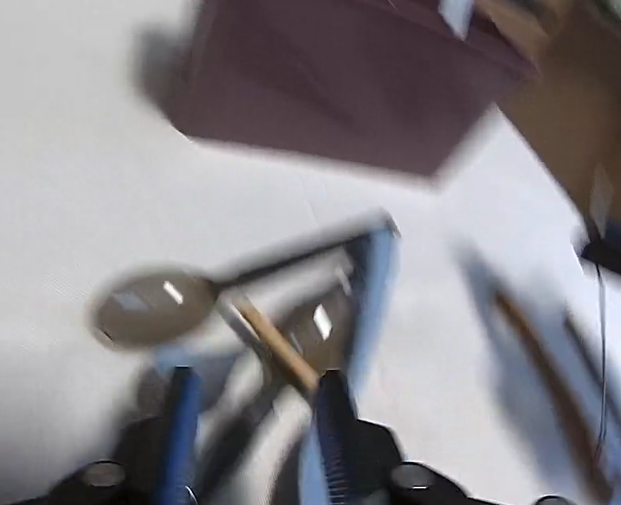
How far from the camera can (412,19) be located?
21.5cm

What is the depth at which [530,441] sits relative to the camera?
0.671 feet

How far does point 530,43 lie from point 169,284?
563 millimetres

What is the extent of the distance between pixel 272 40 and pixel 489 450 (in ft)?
0.684

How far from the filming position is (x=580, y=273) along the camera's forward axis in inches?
12.91

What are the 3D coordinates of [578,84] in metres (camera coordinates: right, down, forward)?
(0.410, -0.249, 0.629)

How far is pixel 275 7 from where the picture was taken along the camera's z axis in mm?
199

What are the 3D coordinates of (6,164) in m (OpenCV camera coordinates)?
(-0.131, -0.039, 0.181)

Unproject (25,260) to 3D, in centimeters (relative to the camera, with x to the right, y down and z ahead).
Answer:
(-10.5, 0.3, 15.9)

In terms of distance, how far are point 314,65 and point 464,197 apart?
14.4cm

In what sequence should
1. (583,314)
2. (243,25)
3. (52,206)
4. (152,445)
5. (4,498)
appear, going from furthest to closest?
(583,314), (243,25), (52,206), (4,498), (152,445)

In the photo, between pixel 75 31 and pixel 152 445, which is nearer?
pixel 152 445

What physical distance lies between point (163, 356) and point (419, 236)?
15.9 cm

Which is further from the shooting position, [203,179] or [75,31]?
[75,31]

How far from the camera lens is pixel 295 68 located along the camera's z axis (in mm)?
228

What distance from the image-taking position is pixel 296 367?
6.81 inches

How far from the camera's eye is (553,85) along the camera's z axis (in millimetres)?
612

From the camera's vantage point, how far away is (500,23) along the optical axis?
19.45 inches

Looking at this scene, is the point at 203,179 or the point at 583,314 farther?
the point at 583,314

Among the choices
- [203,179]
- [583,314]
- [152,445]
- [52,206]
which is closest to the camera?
[152,445]

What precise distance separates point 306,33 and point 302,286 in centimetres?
11.6

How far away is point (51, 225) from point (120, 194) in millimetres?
35

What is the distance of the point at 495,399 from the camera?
0.213 meters
